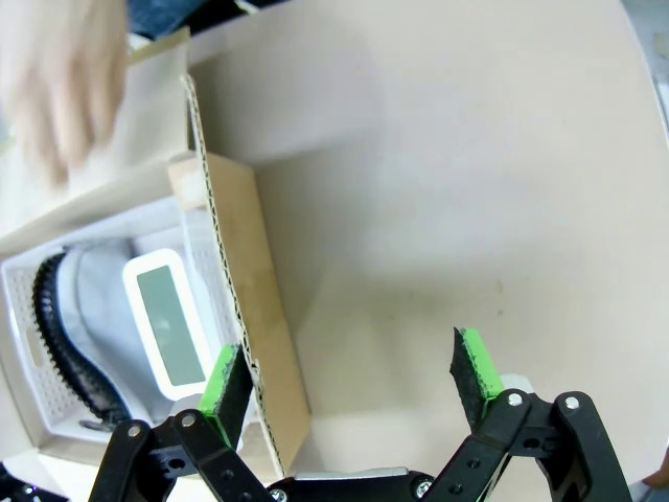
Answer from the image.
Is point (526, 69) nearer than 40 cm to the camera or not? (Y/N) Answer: Y
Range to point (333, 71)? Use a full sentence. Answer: The camera sees point (333, 71) at a depth of 32.0 cm.
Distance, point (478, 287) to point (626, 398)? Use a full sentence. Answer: Between point (478, 287) and point (626, 398), the distance is 21.9 cm.
